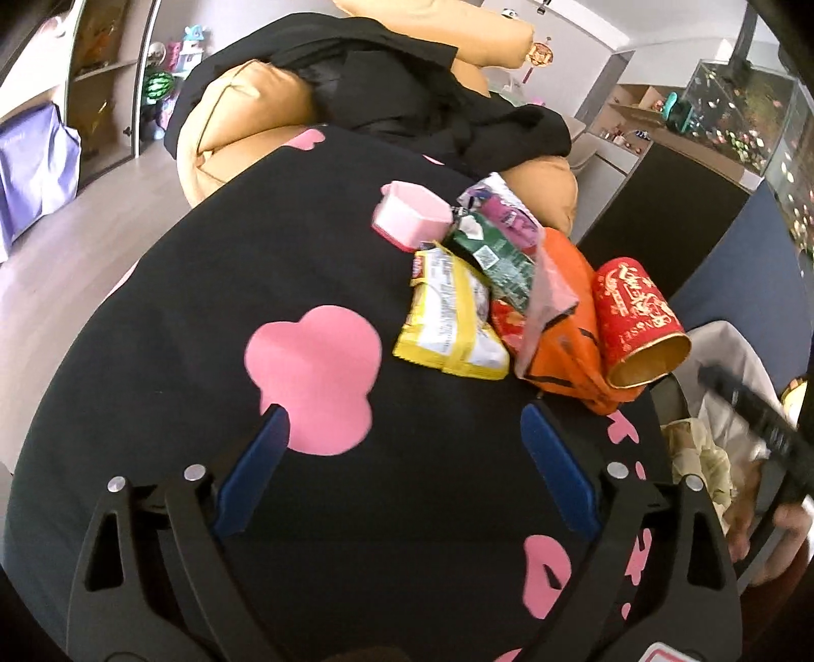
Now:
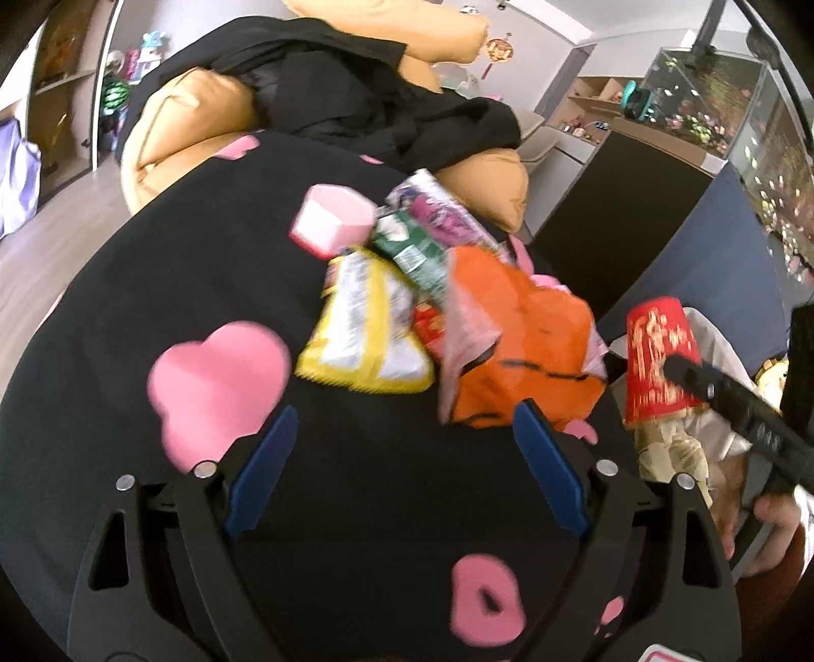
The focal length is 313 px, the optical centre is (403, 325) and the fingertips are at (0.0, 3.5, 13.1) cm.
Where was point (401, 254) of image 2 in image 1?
[478, 252]
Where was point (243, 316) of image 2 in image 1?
[333, 301]
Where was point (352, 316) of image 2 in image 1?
[443, 306]
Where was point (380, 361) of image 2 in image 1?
[469, 348]
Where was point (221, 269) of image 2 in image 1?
[307, 254]
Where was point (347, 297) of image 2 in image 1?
[437, 287]
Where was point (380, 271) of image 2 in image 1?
[461, 267]
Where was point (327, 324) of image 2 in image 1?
[421, 311]
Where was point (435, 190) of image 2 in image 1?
[507, 193]
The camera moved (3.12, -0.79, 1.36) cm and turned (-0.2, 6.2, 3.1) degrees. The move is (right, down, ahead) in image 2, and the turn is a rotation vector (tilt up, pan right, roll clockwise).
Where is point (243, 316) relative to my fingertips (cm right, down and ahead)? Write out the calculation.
Match in image 1: (333, 301)
Lens distortion: too large to triangulate
Depth ≈ 16.3 cm
Right of the camera ≈ -9.2 cm
Down from the camera ≈ -0.5 cm
Offset = (right, down, depth) − fingertips = (-9.2, -0.5, 16.3) − (0.0, 3.5, 13.1) = (-9.2, -4.0, 3.2) cm
Is that point where the fingertips would close? no
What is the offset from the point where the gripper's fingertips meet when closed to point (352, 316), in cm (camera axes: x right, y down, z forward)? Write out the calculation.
Match in image 1: (443, 306)
Lens distortion: small
Without the rotation = (443, 306) rotated by (0.2, -6.2, -3.1) degrees = (408, 304)
Parallax in x = 408 − 352 = 56 px
Pixels from centre = 408 − 403 = 5 px
Depth = (focal length × move right − pixels from centre × move ahead) ÷ parallax = (313 × 3.12 − 5 × 1.36) ÷ 56 = (976.56 − 6.8) ÷ 56 = 969.76 ÷ 56 = 17.3 cm
Right of the camera = (x − centre x) × depth ÷ focal length = (352 − 403) × 17.3 ÷ 313 = -2.8 cm
Down from the camera = (y − centre y) × depth ÷ focal length = (316 − 325) × 17.3 ÷ 313 = -0.5 cm
Offset = (right, down, depth) − fingertips = (-2.8, -0.5, 17.3) − (0.0, 3.5, 13.1) = (-2.8, -4.0, 4.2) cm
Is that point where the fingertips would close? no
